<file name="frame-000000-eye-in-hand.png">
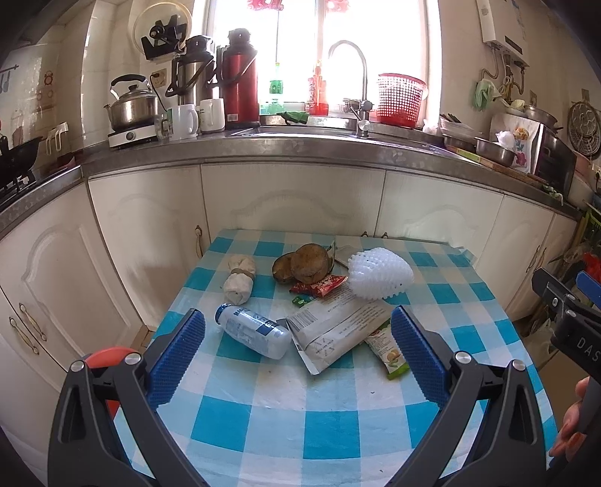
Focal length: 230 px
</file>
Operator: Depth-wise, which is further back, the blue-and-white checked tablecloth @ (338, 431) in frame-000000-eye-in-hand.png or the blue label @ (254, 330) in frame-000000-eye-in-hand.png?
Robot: It would be the blue label.
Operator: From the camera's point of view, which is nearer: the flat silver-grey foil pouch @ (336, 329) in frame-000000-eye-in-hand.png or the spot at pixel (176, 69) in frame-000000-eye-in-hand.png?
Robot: Pretty sure it's the flat silver-grey foil pouch @ (336, 329) in frame-000000-eye-in-hand.png.
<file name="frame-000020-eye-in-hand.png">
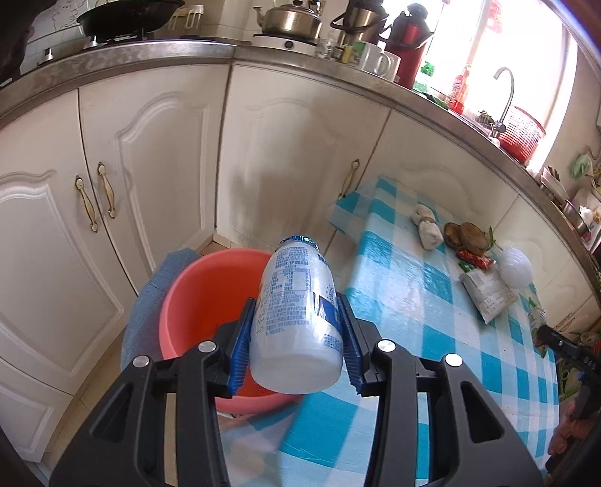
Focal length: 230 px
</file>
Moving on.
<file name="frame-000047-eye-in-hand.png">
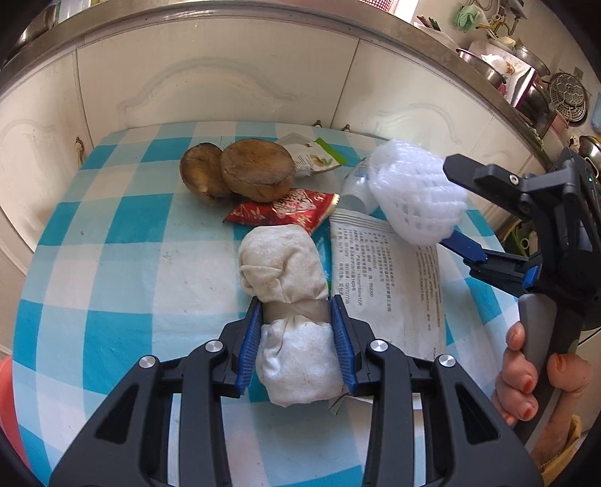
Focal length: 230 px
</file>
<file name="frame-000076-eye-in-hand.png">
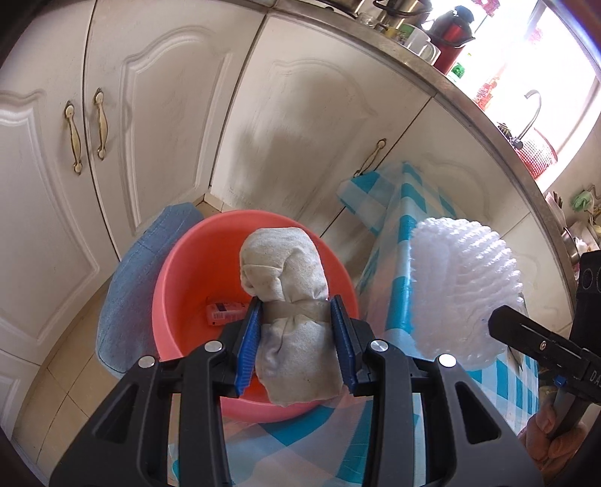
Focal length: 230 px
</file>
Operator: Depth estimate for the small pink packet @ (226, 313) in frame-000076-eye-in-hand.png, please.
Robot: Somewhere near 35.7cm.
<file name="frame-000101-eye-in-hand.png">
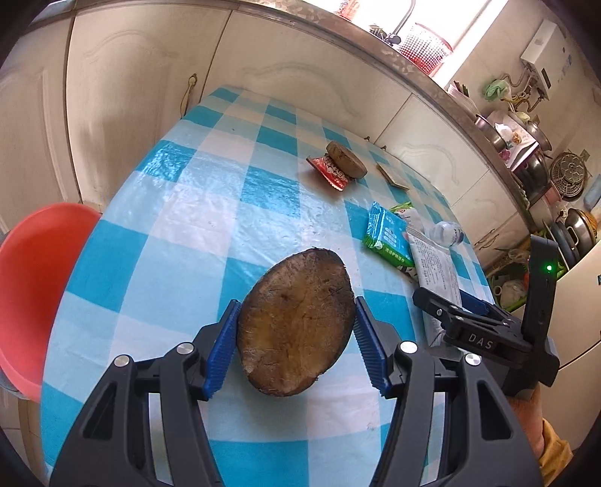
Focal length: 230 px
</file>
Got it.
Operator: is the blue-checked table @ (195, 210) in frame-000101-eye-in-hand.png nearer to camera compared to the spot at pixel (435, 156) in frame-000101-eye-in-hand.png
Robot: yes
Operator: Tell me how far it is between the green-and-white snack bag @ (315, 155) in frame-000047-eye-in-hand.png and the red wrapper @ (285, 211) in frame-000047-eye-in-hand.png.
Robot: Around 9.3cm, point to point.
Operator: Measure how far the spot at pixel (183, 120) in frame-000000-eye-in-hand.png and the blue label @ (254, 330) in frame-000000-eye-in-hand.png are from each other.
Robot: My estimate is 54.1cm.
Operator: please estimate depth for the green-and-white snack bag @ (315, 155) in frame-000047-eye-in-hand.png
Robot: 21.9cm or so.
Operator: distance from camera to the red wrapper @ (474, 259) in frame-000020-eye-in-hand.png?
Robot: Estimated at 31.7cm.
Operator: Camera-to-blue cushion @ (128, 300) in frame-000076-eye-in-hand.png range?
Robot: I'd estimate 18.1cm.
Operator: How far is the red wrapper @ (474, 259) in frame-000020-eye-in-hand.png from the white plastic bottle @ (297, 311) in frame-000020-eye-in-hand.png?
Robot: Around 38.8cm, point to point.
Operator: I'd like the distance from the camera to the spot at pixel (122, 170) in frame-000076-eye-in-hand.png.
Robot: Maybe 34.2cm.
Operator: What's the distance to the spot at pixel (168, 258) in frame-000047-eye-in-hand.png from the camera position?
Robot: The camera is 14.6cm from the spot at pixel (168, 258) in frame-000047-eye-in-hand.png.
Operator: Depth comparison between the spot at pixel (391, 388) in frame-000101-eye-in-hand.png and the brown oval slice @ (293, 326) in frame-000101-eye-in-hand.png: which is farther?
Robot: My answer is the brown oval slice @ (293, 326) in frame-000101-eye-in-hand.png.
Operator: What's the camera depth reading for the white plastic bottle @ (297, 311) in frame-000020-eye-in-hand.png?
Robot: 9.0cm or so.
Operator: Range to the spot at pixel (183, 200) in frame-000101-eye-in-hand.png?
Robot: Close to 15.9cm.
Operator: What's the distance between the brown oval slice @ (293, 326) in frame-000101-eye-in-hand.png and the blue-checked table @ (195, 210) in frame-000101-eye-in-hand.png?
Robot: They're about 11.3cm apart.
